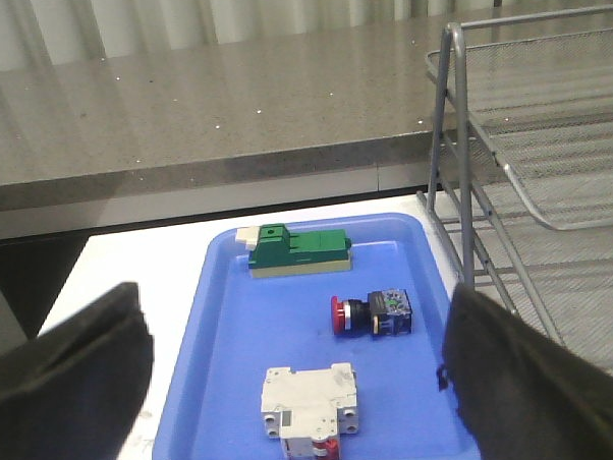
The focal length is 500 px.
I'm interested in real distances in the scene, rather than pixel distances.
Estimate the distance that separates point 366,172 and point 554,367. Round it.

about 62 cm

Guess how far point 554,367 is from the lens. Round it.

about 8 cm

depth of point 400,91
Round it.

about 78 cm

How much distance lies between point 106,353 and point 400,91, point to point? Round it.

about 76 cm

farther from camera: point 106,353 or point 455,348?

point 455,348

Which is nearest the camera out of point 561,119 and point 366,172?

point 561,119

